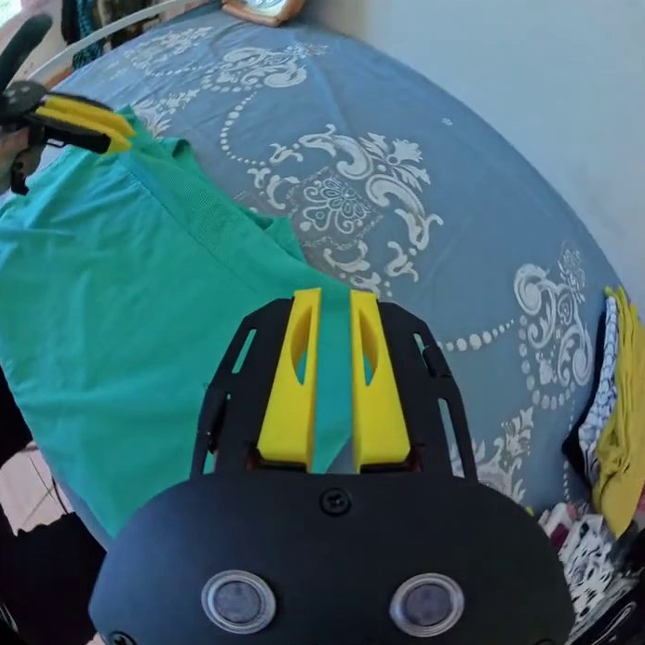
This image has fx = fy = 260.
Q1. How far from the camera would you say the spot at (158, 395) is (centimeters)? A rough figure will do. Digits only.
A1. 21

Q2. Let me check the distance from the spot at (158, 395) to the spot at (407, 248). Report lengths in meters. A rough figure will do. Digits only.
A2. 0.30

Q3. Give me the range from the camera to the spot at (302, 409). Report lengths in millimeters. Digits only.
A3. 71

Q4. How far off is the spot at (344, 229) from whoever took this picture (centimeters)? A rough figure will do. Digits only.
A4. 29

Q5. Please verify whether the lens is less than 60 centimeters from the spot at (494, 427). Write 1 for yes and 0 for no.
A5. 1

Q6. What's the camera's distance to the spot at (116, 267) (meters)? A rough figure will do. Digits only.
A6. 0.23

